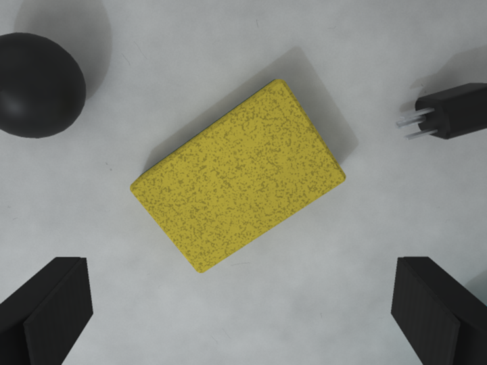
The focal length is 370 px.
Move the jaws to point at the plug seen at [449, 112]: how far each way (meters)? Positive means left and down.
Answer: -0.114, -0.044
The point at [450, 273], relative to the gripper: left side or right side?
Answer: right
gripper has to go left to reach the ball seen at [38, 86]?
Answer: yes
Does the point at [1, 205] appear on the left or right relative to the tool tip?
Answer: left
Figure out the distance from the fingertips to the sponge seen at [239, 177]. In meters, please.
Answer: 0.115
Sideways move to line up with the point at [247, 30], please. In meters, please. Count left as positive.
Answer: -0.003
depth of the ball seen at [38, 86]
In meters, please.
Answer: 0.186
